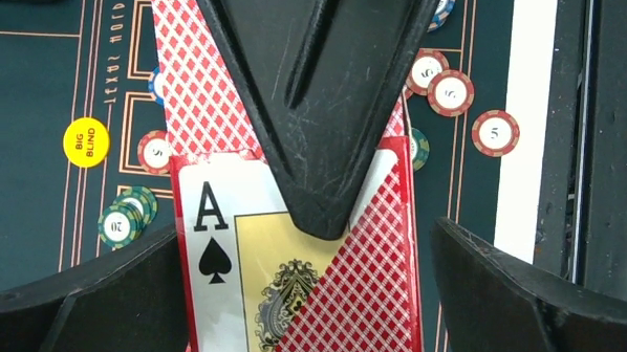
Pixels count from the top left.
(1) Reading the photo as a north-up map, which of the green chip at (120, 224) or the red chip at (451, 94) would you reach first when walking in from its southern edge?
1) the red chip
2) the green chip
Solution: 2) the green chip
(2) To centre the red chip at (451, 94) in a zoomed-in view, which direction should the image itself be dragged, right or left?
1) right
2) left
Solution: 2) left
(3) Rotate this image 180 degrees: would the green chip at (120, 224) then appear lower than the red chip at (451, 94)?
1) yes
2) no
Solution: 2) no
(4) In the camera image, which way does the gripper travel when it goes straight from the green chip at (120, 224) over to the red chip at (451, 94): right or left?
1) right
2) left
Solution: 1) right
